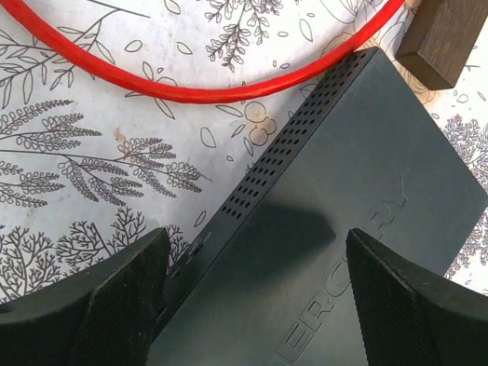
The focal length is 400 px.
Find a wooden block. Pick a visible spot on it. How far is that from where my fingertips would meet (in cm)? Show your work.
Where the fingertips would meet: pixel (258, 232), depth ≈ 14.9 cm
Wooden block: pixel (444, 29), depth ≈ 18.2 cm
Forward = object depth − fingertip depth = 18.2 − 14.9 = 3.3 cm
Right of the fingertips ≈ 8.5 cm
Down from the fingertips ≈ -8.9 cm
Distance = √(forward² + right² + down²) = √(3.3² + 8.5² + (-8.9)²) = 12.7 cm
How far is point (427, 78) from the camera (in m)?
0.193
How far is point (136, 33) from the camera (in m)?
0.140
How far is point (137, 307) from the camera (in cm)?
11.1
